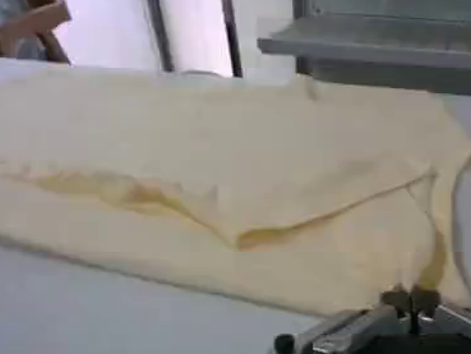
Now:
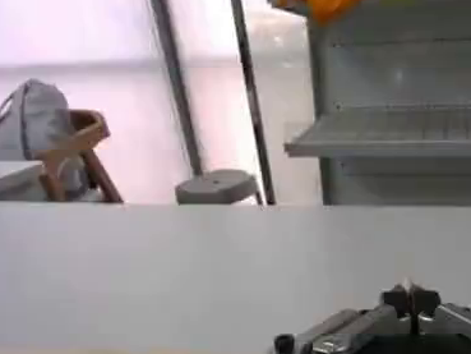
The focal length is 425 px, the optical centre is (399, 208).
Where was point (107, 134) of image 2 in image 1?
[69, 18]
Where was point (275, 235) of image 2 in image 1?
[235, 99]
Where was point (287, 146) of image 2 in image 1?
[261, 41]
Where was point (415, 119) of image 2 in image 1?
[396, 29]
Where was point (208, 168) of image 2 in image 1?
[181, 68]
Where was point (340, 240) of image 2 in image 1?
[299, 107]
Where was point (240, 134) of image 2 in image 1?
[215, 35]
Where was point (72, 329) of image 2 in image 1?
[24, 151]
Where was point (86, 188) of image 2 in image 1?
hidden
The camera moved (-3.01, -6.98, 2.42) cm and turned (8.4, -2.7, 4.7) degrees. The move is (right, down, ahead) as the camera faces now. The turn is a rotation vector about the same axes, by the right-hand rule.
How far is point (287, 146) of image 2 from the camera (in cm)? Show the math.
Same point in image 1: (261, 41)
Lens distortion: small
Corrected for the turn = (261, 41) rotated by (-8.4, 2.7, -4.7) degrees = (278, 121)
Shift in y = 121 - 146 = -25 px
Pixels from centre = 121 - 208 = -87 px
Depth = (focal length * move down - pixels from centre * move ahead) / shift = (425 * (-6.98) - (-87) * 2.42) / (-25) = (-2966.5 - (-210.54)) / (-25) = -2755.96 / (-25) = 110.2 cm
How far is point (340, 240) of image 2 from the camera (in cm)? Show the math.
Same point in image 1: (299, 107)
Lens distortion: small
Corrected for the turn = (299, 107) rotated by (-8.4, 2.7, -4.7) degrees = (317, 179)
Shift in y = 179 - 240 = -61 px
Pixels from centre = 179 - 208 = -29 px
Depth = (focal length * move down - pixels from centre * move ahead) / shift = (425 * (-6.98) - (-29) * 2.42) / (-61) = (-2966.5 - (-70.18)) / (-61) = -2896.32 / (-61) = 47.5 cm
